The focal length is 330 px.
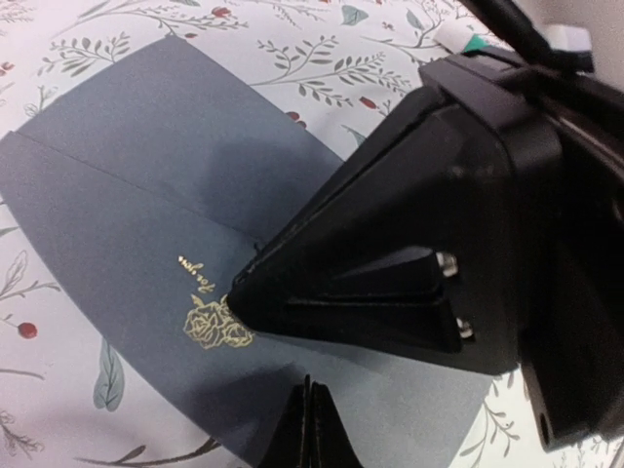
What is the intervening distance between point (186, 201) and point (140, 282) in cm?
3.3

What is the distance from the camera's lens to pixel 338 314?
0.288 feet

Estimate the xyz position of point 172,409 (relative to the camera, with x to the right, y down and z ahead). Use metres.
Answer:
(-0.042, 0.055, 0.086)

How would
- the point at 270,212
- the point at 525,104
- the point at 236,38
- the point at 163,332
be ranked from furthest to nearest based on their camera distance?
1. the point at 236,38
2. the point at 270,212
3. the point at 163,332
4. the point at 525,104

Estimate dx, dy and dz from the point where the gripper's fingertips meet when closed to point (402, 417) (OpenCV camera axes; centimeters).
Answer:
(3.3, 1.5, 0.8)

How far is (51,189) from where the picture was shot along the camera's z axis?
0.322 feet

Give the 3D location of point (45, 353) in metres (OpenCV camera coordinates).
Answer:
(-0.085, 0.040, 0.079)

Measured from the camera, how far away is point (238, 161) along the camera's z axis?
4.90 inches

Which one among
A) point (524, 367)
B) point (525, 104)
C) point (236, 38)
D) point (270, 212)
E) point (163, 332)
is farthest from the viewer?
point (236, 38)

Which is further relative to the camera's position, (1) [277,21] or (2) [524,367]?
(1) [277,21]

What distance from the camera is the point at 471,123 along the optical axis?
4.8cm

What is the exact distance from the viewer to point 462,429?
10.6cm

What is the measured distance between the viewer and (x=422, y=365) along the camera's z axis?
0.367 feet

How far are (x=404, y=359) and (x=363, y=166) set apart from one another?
0.252 feet

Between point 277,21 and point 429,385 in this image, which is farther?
point 277,21

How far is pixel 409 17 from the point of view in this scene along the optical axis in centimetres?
21.8

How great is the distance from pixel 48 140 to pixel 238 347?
11.2cm

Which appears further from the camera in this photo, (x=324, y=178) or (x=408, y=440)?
(x=324, y=178)

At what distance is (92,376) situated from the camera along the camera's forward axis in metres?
0.082

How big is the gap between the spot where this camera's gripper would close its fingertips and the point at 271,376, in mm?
14

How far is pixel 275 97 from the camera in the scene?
143 mm

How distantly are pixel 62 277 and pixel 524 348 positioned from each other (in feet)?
0.444

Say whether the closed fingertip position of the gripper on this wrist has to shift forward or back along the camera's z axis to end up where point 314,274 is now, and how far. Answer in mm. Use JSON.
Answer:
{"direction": "back", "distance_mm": 21}

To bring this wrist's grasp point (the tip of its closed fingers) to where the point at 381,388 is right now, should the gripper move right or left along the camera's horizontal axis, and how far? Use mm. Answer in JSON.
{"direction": "right", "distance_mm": 25}

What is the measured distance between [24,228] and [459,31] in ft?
1.069

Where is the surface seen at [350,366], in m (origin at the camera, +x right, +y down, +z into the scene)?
(0.014, 0.046, 0.105)

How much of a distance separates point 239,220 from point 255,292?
37mm
